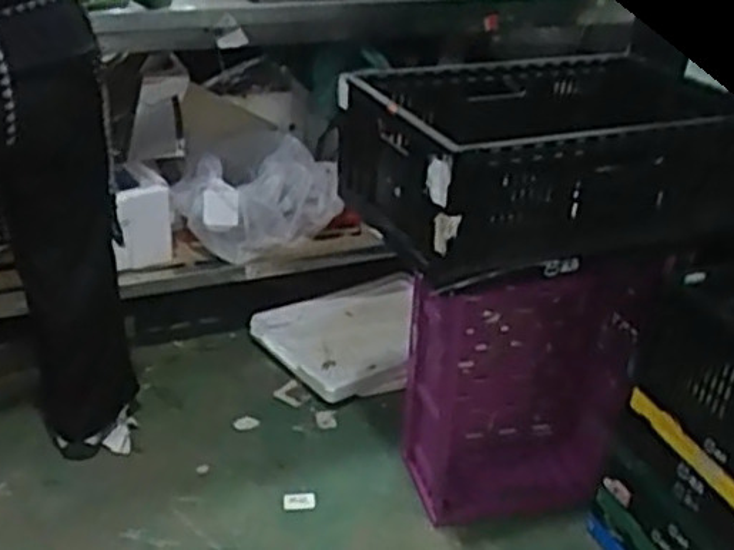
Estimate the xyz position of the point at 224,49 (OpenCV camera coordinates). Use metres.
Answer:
(-0.286, -0.453, 1.753)

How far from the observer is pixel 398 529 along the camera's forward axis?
163.5cm

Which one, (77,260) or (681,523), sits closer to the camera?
(681,523)

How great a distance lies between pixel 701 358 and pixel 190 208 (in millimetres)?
1171

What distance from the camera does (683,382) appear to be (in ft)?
4.57

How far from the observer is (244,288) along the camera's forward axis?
86.08 inches

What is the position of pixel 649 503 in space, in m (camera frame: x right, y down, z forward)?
(0.459, 0.372, 1.433)

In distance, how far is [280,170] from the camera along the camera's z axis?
2.13 meters

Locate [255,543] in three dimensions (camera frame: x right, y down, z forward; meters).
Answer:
(-0.205, 0.495, 1.614)

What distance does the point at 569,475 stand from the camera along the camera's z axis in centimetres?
180.4

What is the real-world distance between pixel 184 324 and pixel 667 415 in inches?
48.59

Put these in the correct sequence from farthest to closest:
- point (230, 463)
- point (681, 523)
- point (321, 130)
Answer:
point (321, 130)
point (230, 463)
point (681, 523)

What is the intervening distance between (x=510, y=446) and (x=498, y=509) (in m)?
0.23

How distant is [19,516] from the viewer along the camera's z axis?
65.09 inches

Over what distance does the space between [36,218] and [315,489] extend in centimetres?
74.1

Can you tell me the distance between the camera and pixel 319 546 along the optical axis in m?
1.61

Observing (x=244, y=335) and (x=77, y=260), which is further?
(x=244, y=335)

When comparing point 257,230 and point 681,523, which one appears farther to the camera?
point 257,230

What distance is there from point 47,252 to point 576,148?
1.02 m

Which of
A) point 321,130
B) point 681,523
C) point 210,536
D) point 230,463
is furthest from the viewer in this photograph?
point 321,130

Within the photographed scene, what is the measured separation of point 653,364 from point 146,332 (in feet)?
3.92

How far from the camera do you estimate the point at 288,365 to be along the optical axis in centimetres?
206.2

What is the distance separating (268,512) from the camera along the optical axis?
1682 millimetres
